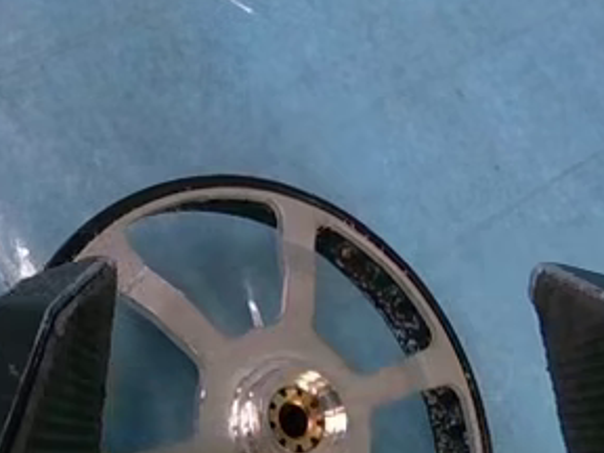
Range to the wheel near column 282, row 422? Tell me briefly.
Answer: I'd say 0.119 metres.
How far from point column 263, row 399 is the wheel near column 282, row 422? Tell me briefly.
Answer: Around 0.004 metres, point to point.
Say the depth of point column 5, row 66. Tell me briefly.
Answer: Point column 5, row 66 sits about 0.145 metres away.
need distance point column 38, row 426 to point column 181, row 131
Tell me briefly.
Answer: Around 0.089 metres.
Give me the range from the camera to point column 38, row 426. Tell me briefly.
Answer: The camera is 0.069 metres from point column 38, row 426.
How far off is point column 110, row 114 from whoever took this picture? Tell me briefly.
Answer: It's 0.148 metres away.
